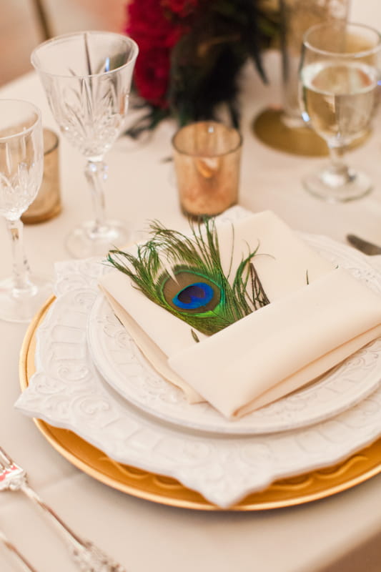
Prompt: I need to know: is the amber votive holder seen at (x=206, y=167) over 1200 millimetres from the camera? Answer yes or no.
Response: No.

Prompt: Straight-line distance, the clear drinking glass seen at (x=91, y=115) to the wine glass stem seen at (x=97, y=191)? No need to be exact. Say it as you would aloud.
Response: Eighty-one millimetres.

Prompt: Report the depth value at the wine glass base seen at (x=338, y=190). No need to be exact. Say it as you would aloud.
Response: Nine hundred thirty millimetres.

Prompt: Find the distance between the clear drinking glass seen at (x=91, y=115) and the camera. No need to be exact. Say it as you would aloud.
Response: Eight hundred eleven millimetres.

